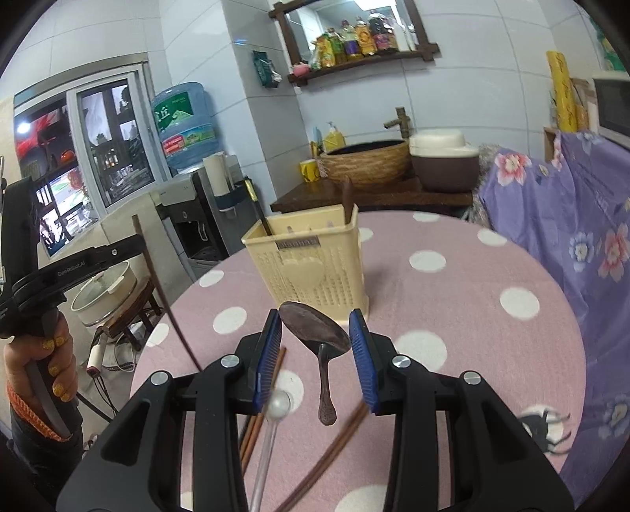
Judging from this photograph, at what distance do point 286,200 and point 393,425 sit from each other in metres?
0.933

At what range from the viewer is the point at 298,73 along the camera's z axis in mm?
961

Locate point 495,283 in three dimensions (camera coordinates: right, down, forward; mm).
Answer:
(290, 48, 312)

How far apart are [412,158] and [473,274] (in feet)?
1.582

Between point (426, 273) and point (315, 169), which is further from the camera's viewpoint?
point (315, 169)

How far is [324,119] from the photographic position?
114.2cm

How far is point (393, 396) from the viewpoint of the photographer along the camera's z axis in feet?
0.211

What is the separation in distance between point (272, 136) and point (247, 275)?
2.465 ft

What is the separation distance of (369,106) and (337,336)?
120.4 centimetres

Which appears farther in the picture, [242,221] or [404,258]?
[242,221]

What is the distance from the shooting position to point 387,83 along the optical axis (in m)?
0.904

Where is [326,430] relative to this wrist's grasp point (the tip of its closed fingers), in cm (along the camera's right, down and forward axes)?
(1.0, 15.1, 7.9)

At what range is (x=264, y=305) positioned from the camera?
16.79 inches

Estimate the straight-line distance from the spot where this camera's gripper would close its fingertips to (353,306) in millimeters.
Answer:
201

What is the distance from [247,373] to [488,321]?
0.325 m

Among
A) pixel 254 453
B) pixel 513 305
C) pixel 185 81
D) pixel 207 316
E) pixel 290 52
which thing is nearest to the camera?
pixel 254 453

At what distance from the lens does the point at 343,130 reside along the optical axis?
3.730 ft

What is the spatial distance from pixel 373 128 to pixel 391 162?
422 millimetres

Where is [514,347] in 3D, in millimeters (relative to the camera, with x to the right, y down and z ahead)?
(250, 117, 210)

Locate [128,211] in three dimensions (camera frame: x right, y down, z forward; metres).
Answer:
(-0.868, -0.198, 0.867)

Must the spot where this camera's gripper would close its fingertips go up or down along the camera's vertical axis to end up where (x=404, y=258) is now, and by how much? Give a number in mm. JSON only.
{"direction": "up", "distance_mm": 28}

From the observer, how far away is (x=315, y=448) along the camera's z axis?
192mm

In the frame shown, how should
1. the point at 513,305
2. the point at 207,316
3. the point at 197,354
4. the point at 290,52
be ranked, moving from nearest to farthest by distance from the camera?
the point at 513,305 < the point at 197,354 < the point at 207,316 < the point at 290,52

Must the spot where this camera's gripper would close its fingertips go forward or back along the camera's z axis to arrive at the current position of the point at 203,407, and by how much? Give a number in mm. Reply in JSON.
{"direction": "back", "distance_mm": 75}

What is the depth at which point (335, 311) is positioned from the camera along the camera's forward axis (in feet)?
1.090

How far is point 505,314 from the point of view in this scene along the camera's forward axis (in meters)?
0.257

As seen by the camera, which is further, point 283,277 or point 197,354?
point 197,354
